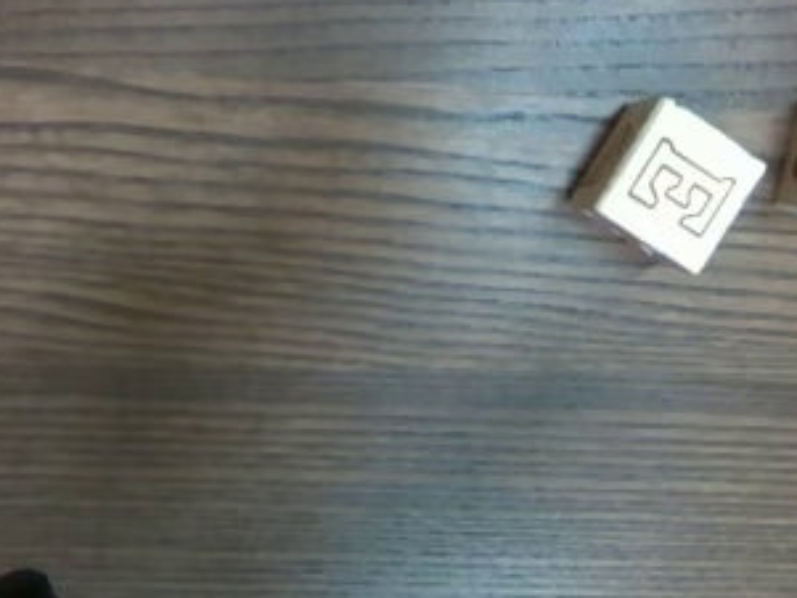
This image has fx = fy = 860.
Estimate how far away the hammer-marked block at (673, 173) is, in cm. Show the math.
True span ~ 3.0 cm
Edges: (633, 236), (706, 123)
Span in pixels = sqrt((706 - 633)**2 + (236 - 123)**2) = 135 px
Distance from the camera = focal length * true span / span in pixels = 860 * 3.0 / 135 = 19.1 cm
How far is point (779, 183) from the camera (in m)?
0.228
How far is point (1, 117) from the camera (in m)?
0.205
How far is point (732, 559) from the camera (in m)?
0.247
